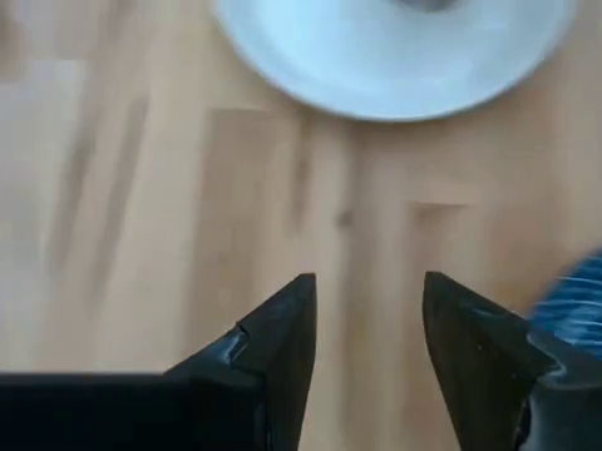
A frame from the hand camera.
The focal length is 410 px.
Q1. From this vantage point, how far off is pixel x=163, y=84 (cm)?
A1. About 27.9 centimetres from the camera.

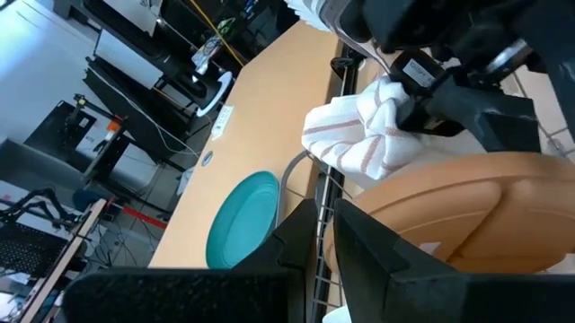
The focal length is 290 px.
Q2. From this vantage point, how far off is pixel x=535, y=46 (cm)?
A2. About 13.6 centimetres from the camera.

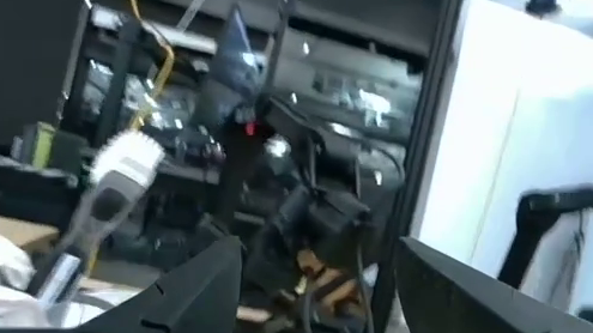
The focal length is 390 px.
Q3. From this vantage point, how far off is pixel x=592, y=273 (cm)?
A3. About 210.4 centimetres from the camera.

